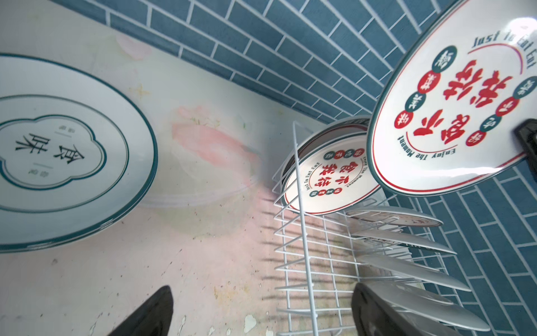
- How far is the fingertip position from the green-rimmed plate at x=66, y=151? Answer in inches. Roughly is fine.
- 10 inches
- How far is the matching plate at x=328, y=180 displaced sideways from the gripper fingers? Answer in inches. Roughly is fine.
- 5 inches right
- How far forward of the tool tip is the matching plate at x=328, y=180, along the tool axis? Answer in inches. Roughly is fine.
- 9 inches
